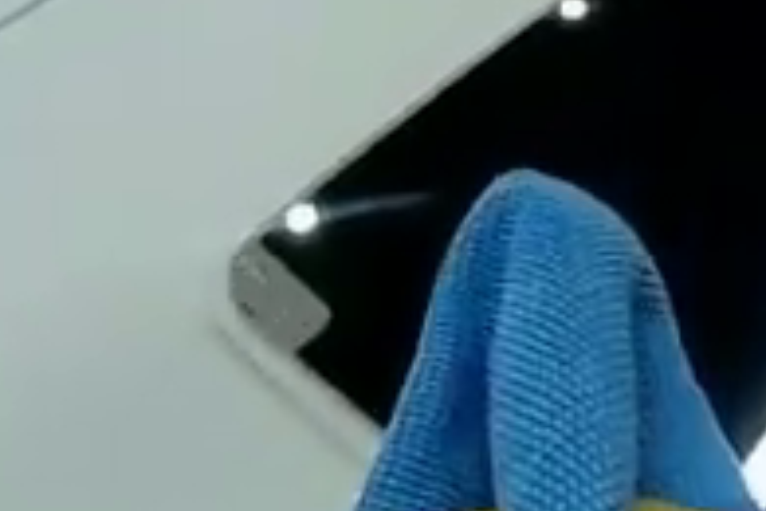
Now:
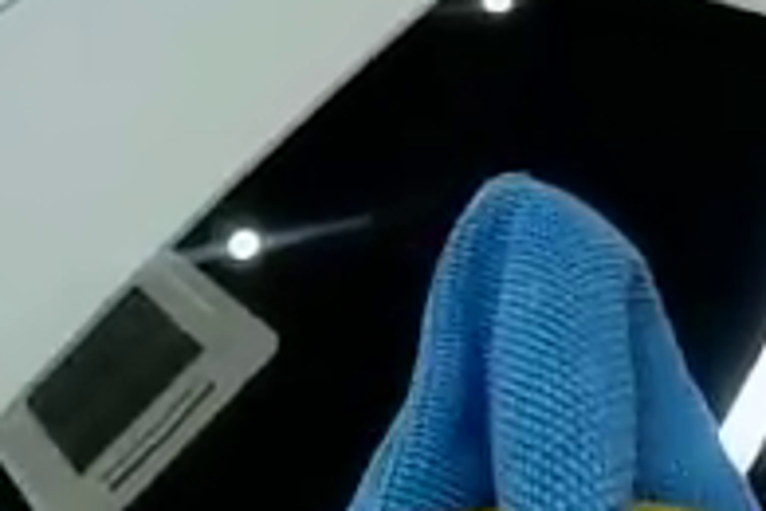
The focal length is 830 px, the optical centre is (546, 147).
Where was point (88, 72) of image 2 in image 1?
out of view
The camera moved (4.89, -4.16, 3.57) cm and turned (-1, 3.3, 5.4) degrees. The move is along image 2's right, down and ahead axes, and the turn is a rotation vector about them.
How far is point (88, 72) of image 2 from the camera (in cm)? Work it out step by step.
Match in image 1: out of view, so can't triangulate
Depth by eye ≈ 25.6 cm
